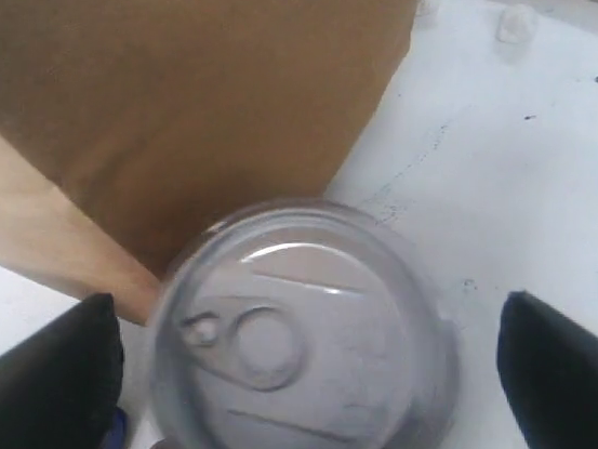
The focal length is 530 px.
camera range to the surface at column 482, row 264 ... 0.247 meters
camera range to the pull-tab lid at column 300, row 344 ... 0.125 meters
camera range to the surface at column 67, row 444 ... 0.098 meters
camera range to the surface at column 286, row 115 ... 0.177 meters
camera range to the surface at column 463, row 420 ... 0.225 meters
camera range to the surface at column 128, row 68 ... 0.111 meters
